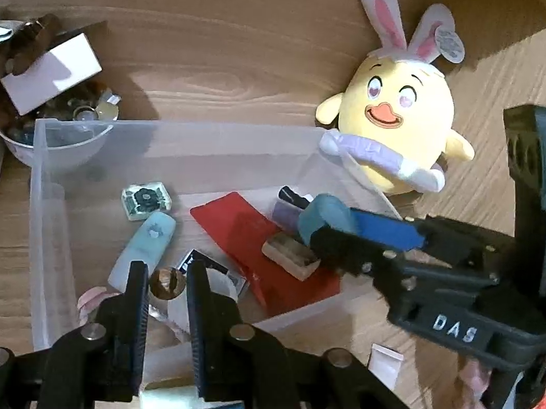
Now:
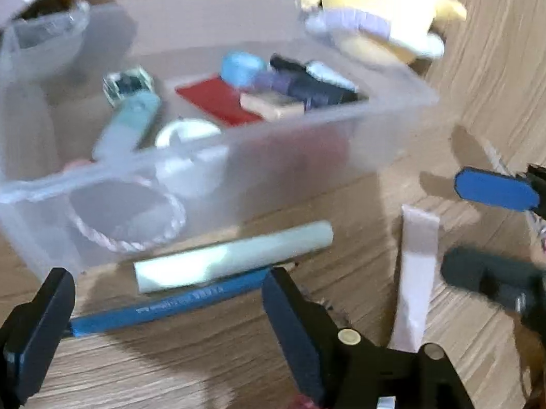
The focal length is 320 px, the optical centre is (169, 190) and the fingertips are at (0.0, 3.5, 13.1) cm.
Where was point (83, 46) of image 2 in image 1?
[104, 143]
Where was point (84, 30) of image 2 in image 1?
[108, 131]
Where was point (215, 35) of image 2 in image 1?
[234, 150]
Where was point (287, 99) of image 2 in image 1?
[309, 256]
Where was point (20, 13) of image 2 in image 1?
[51, 98]
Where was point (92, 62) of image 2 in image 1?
[111, 158]
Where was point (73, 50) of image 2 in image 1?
[95, 148]
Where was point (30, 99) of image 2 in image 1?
[51, 199]
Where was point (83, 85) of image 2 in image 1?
[101, 183]
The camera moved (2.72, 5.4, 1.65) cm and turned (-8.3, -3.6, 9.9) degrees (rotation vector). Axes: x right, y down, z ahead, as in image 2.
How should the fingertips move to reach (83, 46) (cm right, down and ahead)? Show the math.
In image 1: (104, 143)
Lens distortion: too large to triangulate
Depth ≈ 21.4 cm
Right of the camera ≈ -6.4 cm
Down from the camera ≈ -10.8 cm
From the fingertips = (right, down, depth) - fingertips = (-6.4, -10.8, 21.4) - (0.0, 3.5, 13.1) = (-6.4, -14.3, 8.3) cm
If I closed now, would that point be between the fingertips? no
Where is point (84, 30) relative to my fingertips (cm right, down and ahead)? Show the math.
In image 1: (108, 131)
Lens distortion: too large to triangulate
Depth ≈ 20.5 cm
Right of the camera ≈ -6.2 cm
Down from the camera ≈ -11.6 cm
From the fingertips = (right, down, depth) - fingertips = (-6.2, -11.6, 20.5) - (0.0, 3.5, 13.1) = (-6.2, -15.1, 7.4) cm
If I closed now, would that point be between the fingertips? no
